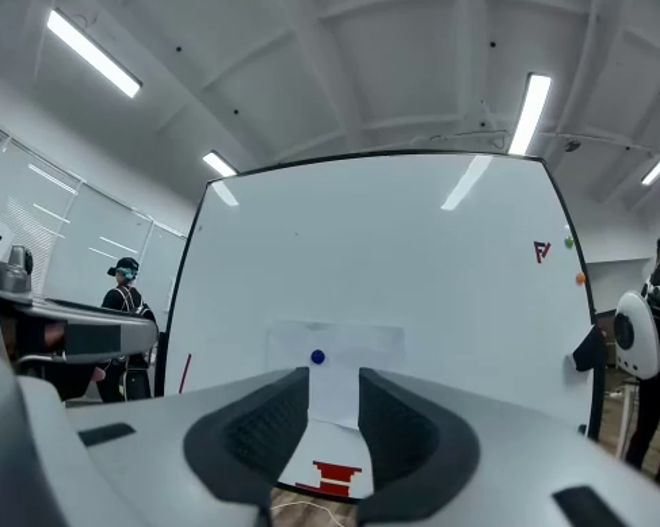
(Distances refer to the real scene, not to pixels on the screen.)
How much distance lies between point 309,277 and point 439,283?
30.2 centimetres

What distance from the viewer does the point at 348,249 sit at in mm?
496

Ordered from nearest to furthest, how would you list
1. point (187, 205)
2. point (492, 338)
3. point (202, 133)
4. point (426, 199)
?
point (492, 338) → point (426, 199) → point (202, 133) → point (187, 205)

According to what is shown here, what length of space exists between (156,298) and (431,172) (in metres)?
3.502

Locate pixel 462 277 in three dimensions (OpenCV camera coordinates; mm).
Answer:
(299, 29, 413)

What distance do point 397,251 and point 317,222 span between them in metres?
0.222

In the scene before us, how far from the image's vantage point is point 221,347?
48.3cm

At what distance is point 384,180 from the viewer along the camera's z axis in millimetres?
546

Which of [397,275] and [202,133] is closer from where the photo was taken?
[397,275]

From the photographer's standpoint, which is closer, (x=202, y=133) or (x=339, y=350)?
(x=339, y=350)

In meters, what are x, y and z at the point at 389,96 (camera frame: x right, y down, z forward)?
(0.760, -2.136, 2.153)

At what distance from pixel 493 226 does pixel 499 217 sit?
3.8cm

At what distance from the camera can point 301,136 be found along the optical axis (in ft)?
9.359

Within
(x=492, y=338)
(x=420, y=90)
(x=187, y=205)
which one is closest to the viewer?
(x=492, y=338)

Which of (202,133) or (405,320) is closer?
(405,320)

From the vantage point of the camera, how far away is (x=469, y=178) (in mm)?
493

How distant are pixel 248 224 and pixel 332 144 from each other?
297.4 cm

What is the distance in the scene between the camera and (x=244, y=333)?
481 millimetres

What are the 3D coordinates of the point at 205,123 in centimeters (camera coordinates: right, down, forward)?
(-176.4, -199.2, 232.3)

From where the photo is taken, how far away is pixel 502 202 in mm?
447

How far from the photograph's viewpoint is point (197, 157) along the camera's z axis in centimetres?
287.9

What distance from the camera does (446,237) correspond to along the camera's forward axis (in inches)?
17.79

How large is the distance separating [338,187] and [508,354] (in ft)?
1.960
